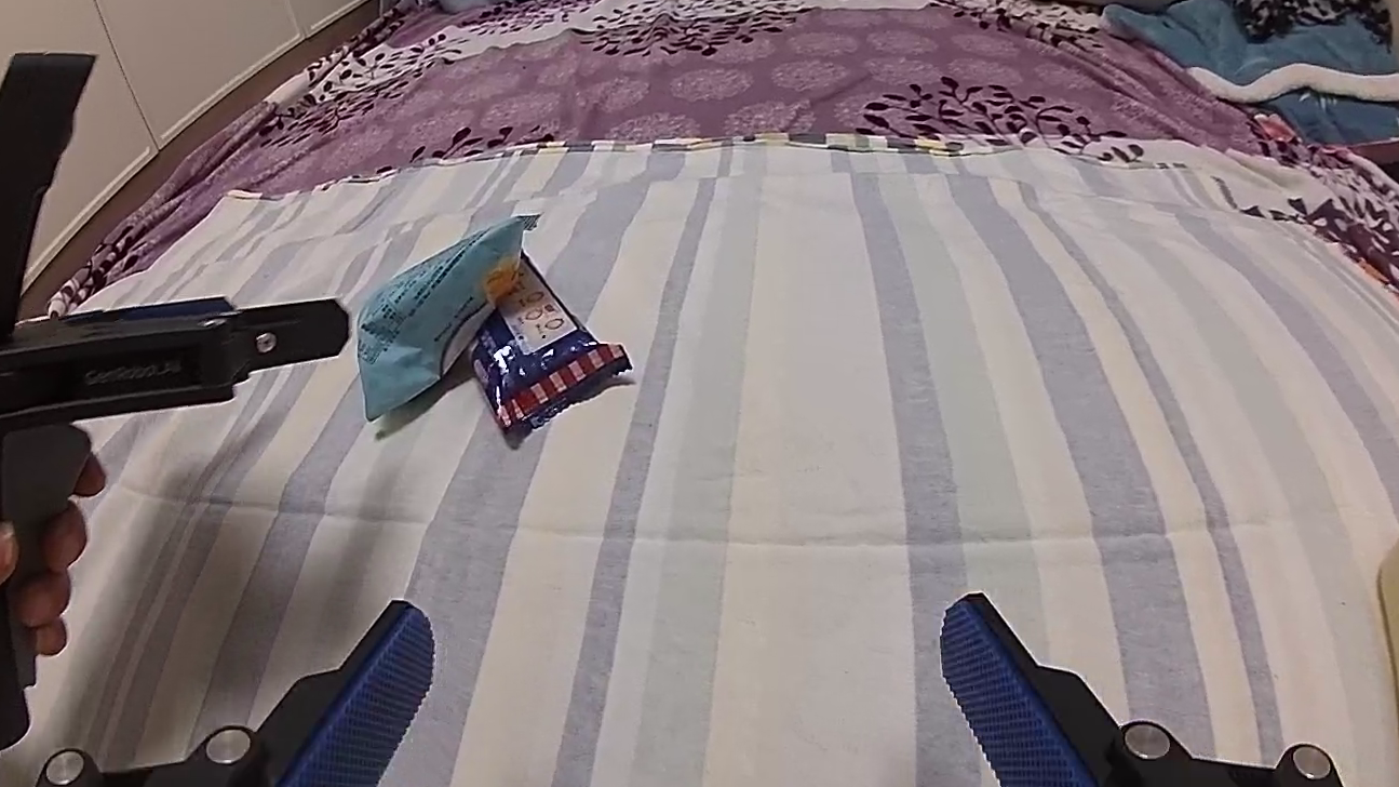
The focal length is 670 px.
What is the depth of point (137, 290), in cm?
47.5
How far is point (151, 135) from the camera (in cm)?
68.3
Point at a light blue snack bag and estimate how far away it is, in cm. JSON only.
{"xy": [421, 322], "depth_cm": 25.6}
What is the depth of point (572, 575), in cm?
20.7
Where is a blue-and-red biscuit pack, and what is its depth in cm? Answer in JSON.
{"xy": [536, 356], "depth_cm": 25.5}
